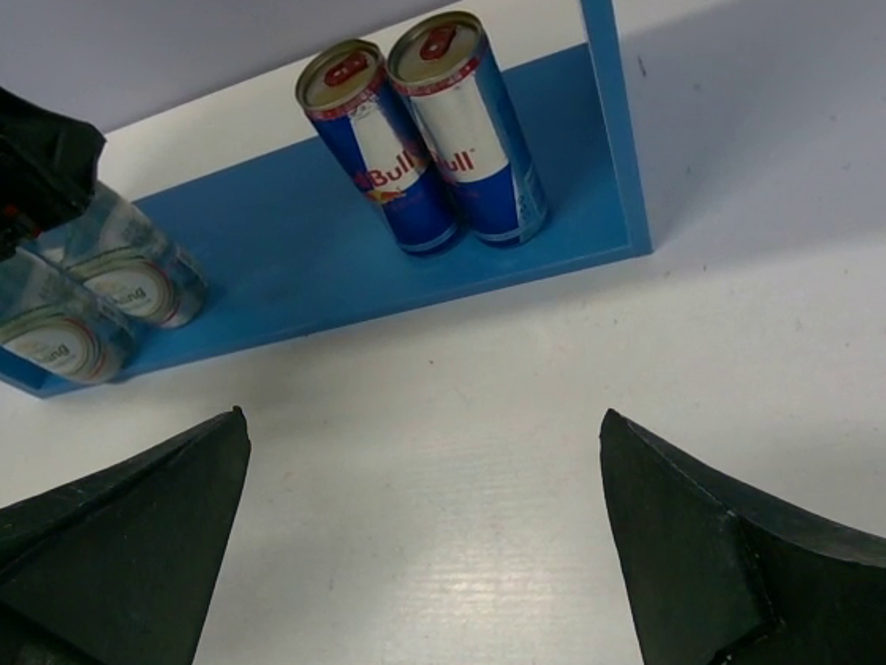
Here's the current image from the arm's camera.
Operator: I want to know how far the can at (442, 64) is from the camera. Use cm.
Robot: 29.4 cm
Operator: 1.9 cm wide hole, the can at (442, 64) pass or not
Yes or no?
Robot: no
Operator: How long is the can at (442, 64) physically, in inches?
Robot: 5.3 in
